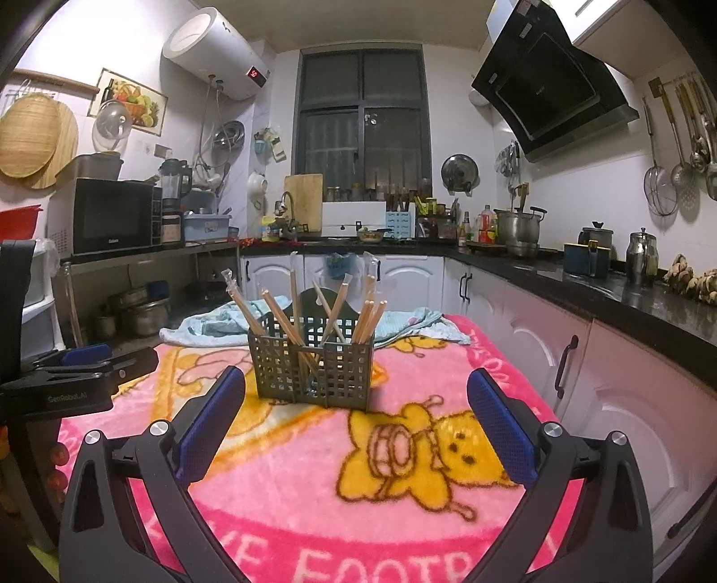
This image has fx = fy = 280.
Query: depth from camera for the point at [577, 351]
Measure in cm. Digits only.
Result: 36
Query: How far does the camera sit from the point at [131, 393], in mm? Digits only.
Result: 337
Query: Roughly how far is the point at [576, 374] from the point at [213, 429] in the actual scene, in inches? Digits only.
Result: 21
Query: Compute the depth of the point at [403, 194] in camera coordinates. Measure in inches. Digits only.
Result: 79
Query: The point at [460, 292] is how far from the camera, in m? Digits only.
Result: 1.15
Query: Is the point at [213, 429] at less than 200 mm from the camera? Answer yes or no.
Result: Yes.
